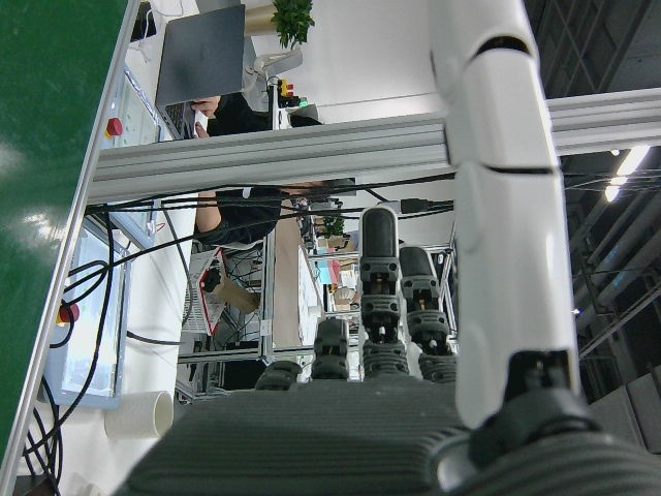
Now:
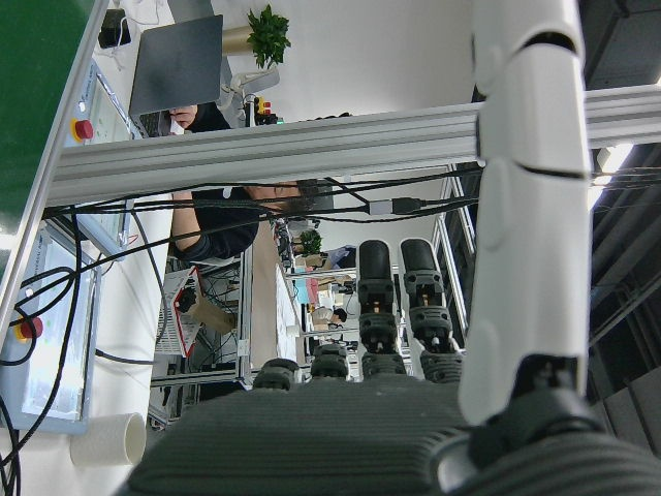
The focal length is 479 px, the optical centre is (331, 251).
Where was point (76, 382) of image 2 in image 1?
[110, 360]
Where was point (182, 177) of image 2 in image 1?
[207, 178]
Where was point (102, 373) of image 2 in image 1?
[133, 353]
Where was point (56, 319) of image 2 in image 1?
[91, 306]
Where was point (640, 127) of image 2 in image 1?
[649, 131]
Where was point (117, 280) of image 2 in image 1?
[145, 266]
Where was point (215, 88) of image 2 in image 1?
[238, 77]
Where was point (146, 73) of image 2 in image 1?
[171, 65]
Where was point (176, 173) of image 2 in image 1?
[199, 175]
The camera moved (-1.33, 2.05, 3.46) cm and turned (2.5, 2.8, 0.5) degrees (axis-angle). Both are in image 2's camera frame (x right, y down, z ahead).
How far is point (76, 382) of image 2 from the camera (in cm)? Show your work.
Match in image 1: (110, 360)
Lens distortion: small
Without the rotation = (110, 360) rotated by (-2.5, -2.8, -0.5) degrees = (79, 387)
Disparity in y = 387 - 382 = 5 px, too small to triangulate
Estimated depth ≈ 78.5 cm
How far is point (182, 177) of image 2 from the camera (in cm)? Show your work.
Match in image 1: (207, 178)
Lens distortion: small
Without the rotation = (207, 178) rotated by (-2.5, -2.8, -0.5) degrees = (182, 200)
Disparity in y = 200 - 177 = 23 px
Pixels from centre = 200 - 251 = -51 px
Depth = (focal length × move down - pixels from centre × move ahead) / disparity = (479 × 2.05 - (-51) × 3.46) / 23 = (981.95 - (-176.46)) / 23 = 1158.41 / 23 = 50.4 cm
